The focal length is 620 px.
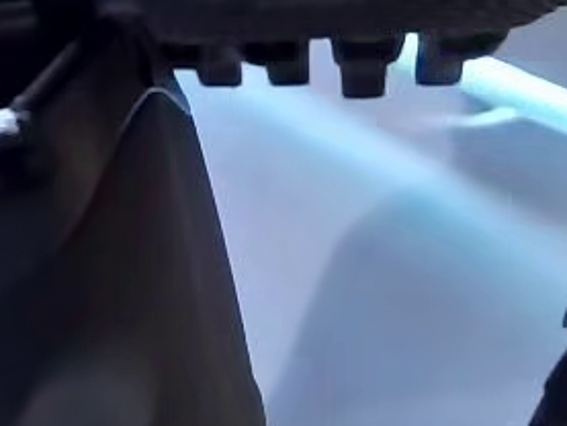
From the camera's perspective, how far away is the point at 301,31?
0.258 feet

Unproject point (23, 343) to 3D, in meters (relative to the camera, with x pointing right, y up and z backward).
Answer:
(-0.025, -0.012, -0.060)

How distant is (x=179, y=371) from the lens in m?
0.076

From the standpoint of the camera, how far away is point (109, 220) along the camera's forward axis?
0.065 m

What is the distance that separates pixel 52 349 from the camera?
6.2cm

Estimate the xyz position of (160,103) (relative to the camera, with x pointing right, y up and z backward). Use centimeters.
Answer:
(-1.5, 1.4, -7.5)

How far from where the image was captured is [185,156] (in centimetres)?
7.9

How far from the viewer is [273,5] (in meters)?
0.071

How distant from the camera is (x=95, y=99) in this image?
0.063m

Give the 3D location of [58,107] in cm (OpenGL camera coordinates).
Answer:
(-2.2, 1.0, -5.8)

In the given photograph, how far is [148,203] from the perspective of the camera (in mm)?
71

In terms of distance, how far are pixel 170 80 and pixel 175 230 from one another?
20 millimetres

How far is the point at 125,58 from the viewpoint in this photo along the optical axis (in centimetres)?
6.9
